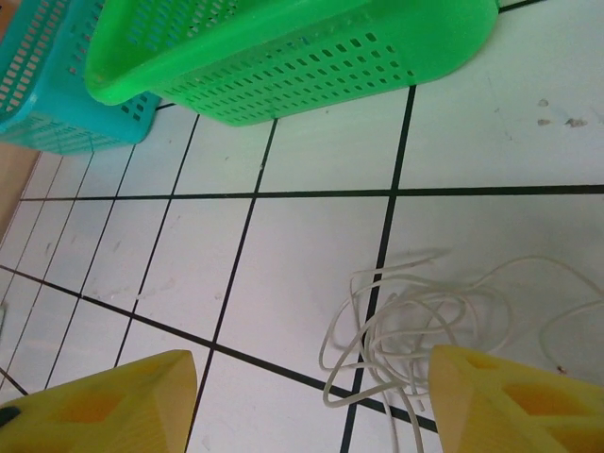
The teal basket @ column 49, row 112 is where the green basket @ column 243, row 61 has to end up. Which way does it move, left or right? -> left
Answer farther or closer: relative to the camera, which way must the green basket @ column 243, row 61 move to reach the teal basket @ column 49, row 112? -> farther
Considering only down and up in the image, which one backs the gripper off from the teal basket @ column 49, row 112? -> down
